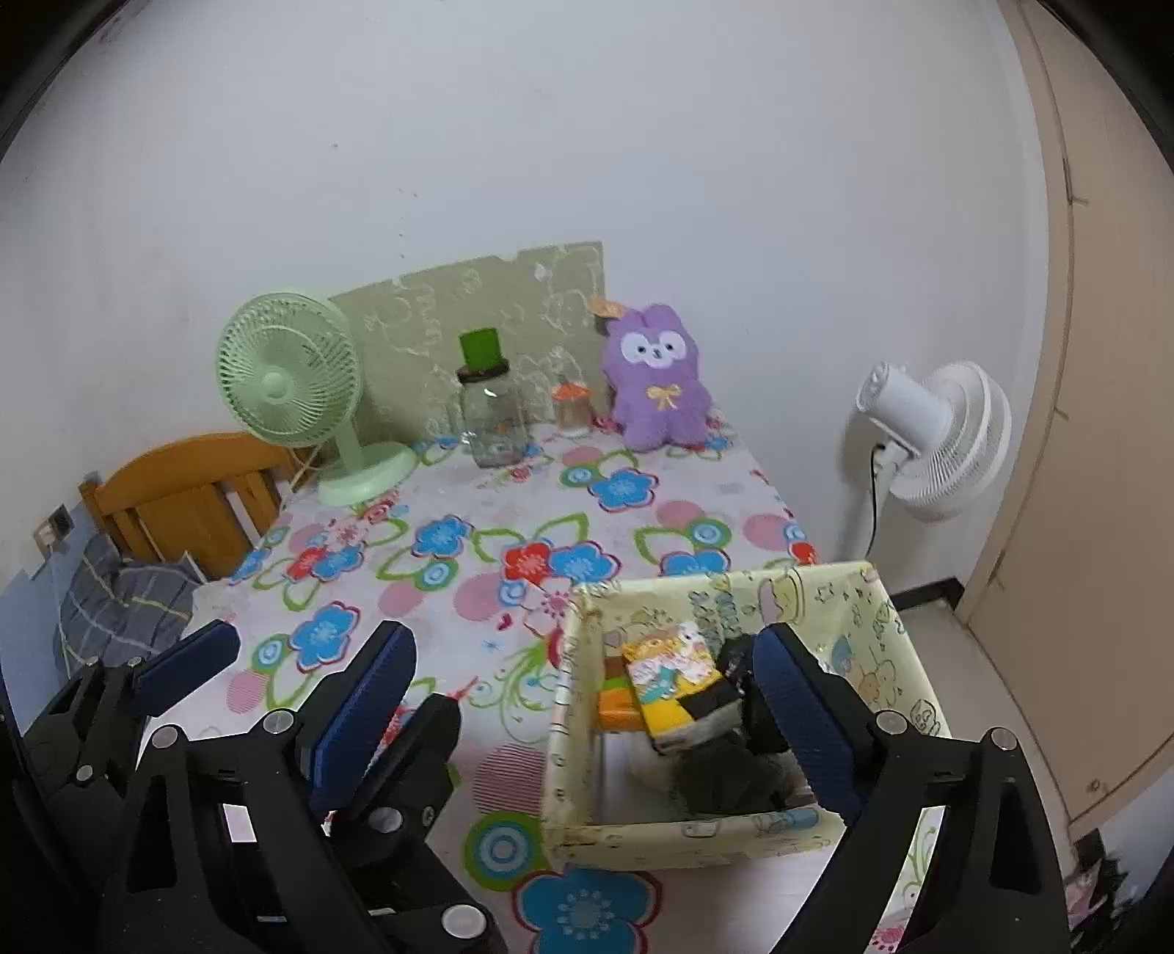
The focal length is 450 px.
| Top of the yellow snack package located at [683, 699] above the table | 0.084 m |
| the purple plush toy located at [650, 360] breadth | 0.121 m |
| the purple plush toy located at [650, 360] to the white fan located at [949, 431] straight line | 0.497 m |
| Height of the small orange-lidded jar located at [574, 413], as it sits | 0.080 m |
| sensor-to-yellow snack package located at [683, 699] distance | 0.213 m |
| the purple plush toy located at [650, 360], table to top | 0.152 m |
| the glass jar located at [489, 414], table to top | 0.133 m |
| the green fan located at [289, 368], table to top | 0.300 m |
